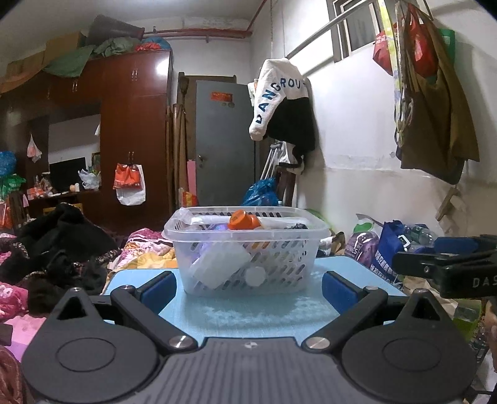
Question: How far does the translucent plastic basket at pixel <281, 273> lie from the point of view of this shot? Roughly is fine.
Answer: roughly 40 centimeters

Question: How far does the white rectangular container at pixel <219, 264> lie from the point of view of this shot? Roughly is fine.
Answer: roughly 38 centimeters

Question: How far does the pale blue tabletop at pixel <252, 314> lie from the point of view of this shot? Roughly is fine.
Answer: roughly 35 centimeters

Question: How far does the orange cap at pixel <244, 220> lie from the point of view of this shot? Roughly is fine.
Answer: roughly 38 centimeters

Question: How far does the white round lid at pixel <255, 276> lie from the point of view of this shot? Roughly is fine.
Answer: roughly 40 centimeters

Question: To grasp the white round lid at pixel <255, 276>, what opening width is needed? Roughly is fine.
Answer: roughly 4 centimeters

